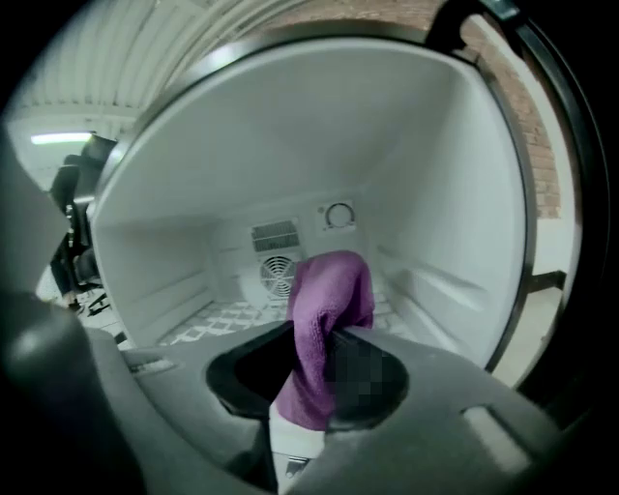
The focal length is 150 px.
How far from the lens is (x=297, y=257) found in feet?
0.81

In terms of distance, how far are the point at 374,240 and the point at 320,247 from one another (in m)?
0.09

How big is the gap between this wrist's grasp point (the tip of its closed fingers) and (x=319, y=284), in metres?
0.03

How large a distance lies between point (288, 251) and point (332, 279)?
16.1 cm

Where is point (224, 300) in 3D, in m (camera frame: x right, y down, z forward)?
(-0.196, 0.116, 0.295)

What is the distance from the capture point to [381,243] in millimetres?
182

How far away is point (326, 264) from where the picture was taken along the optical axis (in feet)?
0.35

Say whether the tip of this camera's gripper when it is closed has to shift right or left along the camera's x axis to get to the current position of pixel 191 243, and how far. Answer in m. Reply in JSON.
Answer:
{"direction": "left", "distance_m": 0.247}

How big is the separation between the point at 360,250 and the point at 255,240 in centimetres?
18.2

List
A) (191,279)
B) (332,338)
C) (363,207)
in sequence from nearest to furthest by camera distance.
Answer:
(332,338), (363,207), (191,279)

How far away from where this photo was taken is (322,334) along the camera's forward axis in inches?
3.30

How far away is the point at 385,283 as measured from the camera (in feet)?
0.62

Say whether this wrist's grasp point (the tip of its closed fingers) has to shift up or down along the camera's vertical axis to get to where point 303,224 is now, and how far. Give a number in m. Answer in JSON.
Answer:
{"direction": "up", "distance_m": 0.093}

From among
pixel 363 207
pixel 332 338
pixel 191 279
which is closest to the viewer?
pixel 332 338

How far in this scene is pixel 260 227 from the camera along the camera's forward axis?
0.819 ft

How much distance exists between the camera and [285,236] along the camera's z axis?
0.25 meters

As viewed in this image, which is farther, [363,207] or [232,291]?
[232,291]

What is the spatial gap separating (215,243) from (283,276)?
0.16 meters

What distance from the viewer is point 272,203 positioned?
0.775 feet

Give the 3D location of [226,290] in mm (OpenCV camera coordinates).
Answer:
(-185, 91, 290)

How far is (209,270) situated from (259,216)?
0.594ft

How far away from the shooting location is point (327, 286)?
3.80 inches

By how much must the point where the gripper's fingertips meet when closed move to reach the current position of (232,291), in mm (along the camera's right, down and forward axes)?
(-162, 38, 180)

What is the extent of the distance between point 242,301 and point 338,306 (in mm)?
267

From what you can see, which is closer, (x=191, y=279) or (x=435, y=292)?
(x=435, y=292)

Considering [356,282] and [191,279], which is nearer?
[356,282]

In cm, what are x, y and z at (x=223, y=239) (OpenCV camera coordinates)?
(-17.4, -2.0, 26.6)
